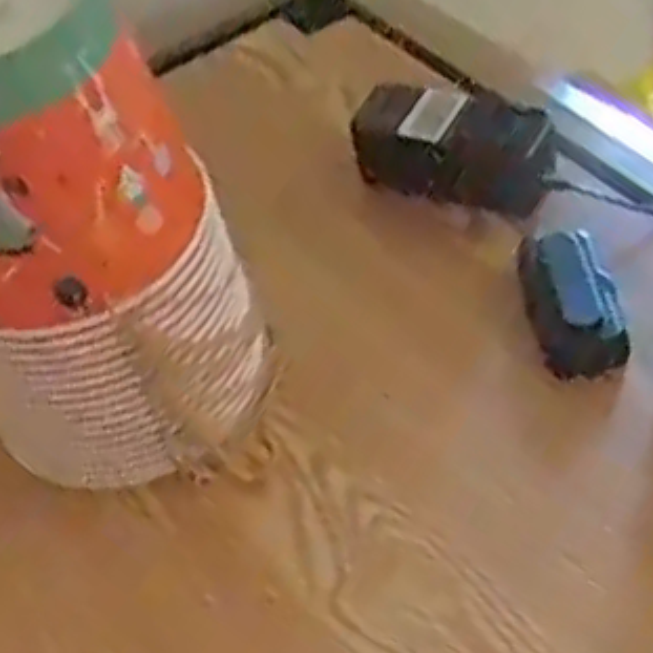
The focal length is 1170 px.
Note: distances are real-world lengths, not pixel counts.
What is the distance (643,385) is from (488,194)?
187 millimetres

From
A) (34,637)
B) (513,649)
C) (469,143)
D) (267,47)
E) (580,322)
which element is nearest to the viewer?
(513,649)

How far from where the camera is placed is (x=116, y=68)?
55.5 centimetres

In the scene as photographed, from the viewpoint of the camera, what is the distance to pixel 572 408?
0.650 m

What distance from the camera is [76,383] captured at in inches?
24.28

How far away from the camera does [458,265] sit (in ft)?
2.537

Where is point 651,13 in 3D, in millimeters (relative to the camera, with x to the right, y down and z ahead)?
(408, -390, 1484)

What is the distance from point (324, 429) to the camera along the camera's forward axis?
676mm

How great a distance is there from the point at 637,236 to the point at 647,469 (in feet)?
0.560

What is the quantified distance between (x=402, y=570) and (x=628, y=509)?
0.409ft

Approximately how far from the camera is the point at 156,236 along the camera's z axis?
58.4 centimetres

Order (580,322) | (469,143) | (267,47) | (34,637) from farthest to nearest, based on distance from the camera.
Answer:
1. (267,47)
2. (469,143)
3. (580,322)
4. (34,637)

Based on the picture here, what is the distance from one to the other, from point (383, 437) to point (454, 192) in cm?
19.8

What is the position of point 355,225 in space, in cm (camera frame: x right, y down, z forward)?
(2.1, -6.8, 80.9)

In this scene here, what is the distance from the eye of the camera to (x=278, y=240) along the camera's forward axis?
804 millimetres

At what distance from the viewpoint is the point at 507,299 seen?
73.8cm

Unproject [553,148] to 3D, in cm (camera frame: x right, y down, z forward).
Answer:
(14.9, -11.7, 77.6)

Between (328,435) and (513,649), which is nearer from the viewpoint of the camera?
(513,649)

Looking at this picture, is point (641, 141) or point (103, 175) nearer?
point (103, 175)

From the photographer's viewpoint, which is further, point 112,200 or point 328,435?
point 328,435

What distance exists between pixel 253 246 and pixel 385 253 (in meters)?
0.088

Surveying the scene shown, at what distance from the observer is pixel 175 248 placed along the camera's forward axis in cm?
59.4

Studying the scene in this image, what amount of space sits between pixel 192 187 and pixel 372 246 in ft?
0.696
